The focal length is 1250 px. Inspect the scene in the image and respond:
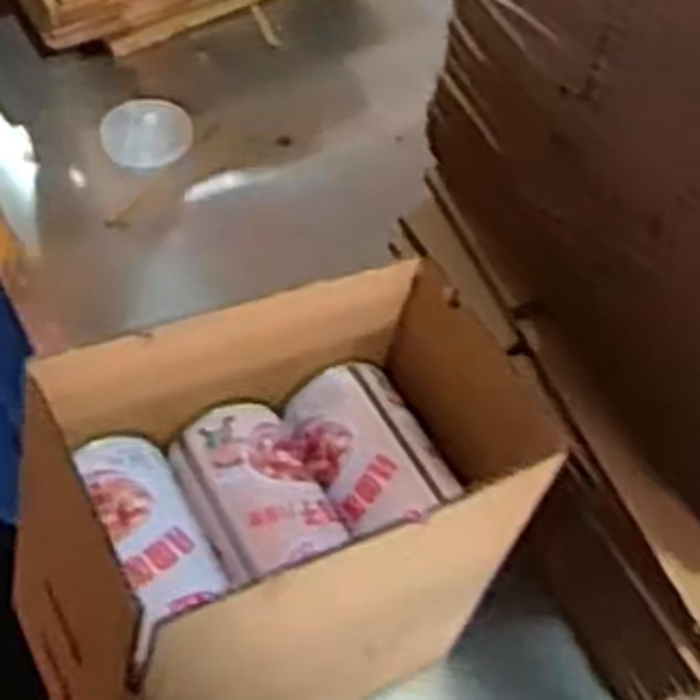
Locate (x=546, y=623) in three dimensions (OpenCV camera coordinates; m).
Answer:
(0.109, 0.152, 0.700)

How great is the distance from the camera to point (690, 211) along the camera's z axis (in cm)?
54.7

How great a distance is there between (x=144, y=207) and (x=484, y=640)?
36.6cm

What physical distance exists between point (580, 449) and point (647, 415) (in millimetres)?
44

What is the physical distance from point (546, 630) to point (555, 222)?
0.226 meters

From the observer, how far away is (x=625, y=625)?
0.655 m

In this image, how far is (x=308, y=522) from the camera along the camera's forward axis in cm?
57.2

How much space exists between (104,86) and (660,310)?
512 millimetres

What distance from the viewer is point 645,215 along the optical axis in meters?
0.576

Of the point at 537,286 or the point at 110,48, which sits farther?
the point at 110,48

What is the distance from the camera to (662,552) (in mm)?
615

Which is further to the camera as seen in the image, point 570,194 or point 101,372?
point 570,194

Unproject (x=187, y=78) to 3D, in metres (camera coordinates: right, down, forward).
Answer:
(-0.124, -0.209, 0.960)

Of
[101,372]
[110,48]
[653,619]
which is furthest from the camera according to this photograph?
[110,48]

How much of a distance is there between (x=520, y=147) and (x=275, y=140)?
0.287 metres

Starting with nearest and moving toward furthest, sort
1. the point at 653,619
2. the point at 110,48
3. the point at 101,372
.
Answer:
1. the point at 101,372
2. the point at 653,619
3. the point at 110,48

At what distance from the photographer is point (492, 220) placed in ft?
2.326

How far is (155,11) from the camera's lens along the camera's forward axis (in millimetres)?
944

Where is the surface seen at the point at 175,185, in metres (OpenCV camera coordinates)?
(-0.120, -0.113, 0.861)

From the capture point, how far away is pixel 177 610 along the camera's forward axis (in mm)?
456

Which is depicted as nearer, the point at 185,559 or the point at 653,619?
the point at 185,559

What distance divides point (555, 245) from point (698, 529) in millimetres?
164

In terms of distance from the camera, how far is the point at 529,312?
2.269 ft
